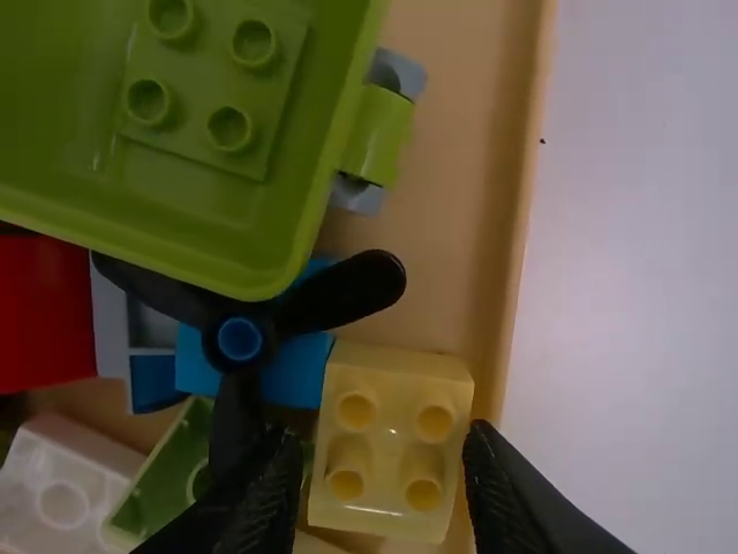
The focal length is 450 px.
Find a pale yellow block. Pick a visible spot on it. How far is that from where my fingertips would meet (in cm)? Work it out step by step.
Where the fingertips would meet: at (381, 444), depth: about 9.5 cm
Pale yellow block: at (389, 443), depth: about 9.4 cm
Ahead = object depth - fingertip depth = 9.4 - 9.5 = -0.1 cm
Right of the fingertips: about 0.2 cm
Down from the fingertips: about 0.0 cm
Total distance = sqrt(ahead^2 + right^2 + down^2) = sqrt((-0.1)^2 + 0.2^2 + 0.0^2) = 0.2 cm
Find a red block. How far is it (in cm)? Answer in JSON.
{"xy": [45, 313], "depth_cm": 9.3}
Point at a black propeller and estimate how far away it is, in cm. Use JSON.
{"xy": [352, 287], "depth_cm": 8.5}
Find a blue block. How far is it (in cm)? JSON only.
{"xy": [301, 369], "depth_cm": 9.3}
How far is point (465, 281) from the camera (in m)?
0.110
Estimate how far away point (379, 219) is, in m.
0.109
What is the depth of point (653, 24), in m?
0.101
